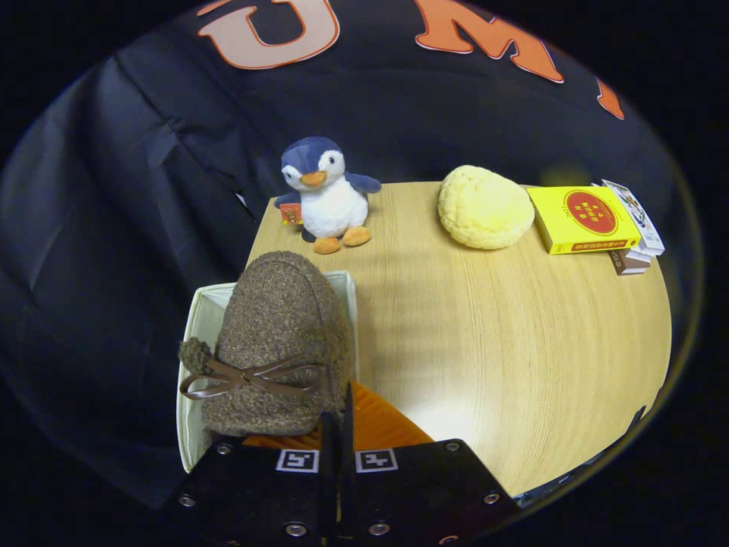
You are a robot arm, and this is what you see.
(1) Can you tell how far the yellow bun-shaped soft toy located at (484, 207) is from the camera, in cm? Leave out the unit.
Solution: 34.2
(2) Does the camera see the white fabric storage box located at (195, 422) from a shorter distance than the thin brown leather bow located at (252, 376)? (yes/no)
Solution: No
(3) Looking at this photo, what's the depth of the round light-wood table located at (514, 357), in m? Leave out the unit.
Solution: 0.315
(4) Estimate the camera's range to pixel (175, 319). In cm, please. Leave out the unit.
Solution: 57.5
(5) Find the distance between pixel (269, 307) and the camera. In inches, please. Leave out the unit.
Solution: 4.9
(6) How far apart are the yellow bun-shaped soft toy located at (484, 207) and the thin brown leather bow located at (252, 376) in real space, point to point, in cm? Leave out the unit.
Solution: 38.2
